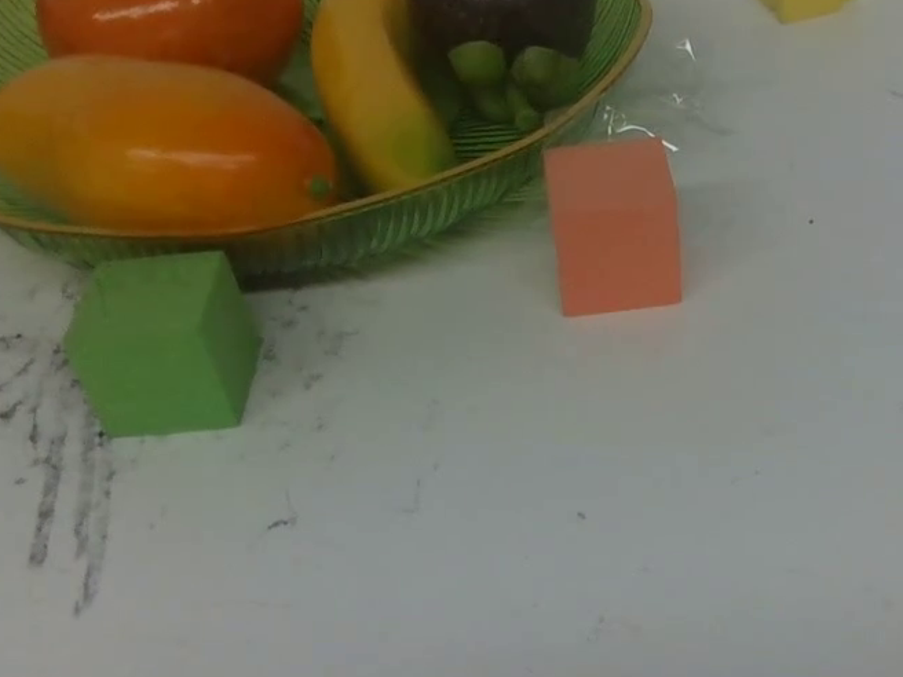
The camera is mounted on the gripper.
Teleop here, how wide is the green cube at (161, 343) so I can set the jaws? 54 mm
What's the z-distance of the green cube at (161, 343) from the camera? 314 mm
